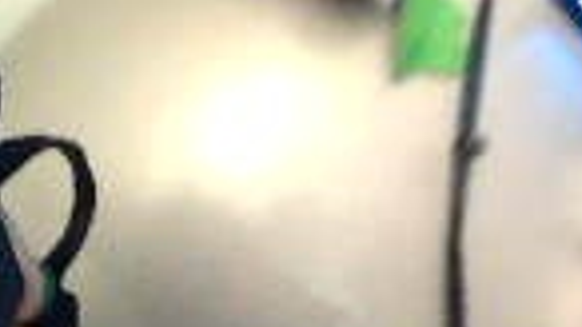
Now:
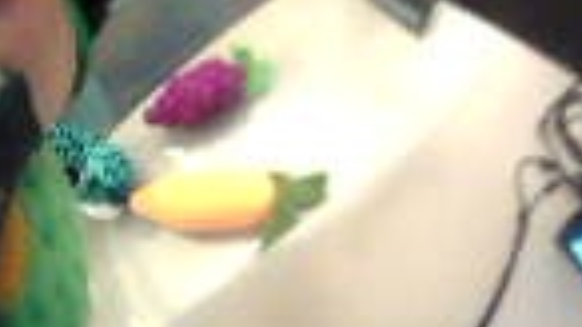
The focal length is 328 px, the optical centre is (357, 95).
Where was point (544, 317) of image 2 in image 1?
[561, 109]
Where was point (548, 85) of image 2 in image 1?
out of view
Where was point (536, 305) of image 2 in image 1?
[544, 82]
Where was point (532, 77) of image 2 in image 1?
out of view
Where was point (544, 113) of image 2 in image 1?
out of view
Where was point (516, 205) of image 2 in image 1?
out of view
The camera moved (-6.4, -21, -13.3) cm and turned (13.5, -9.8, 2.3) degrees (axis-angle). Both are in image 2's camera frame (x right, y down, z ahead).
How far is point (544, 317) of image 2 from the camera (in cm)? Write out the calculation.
Match in image 1: (561, 109)
Lens distortion: too large to triangulate
Depth by eye ≈ 27.1 cm
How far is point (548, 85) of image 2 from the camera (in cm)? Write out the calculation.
Match in image 1: out of view, so can't triangulate
Depth by eye ≈ 47.3 cm
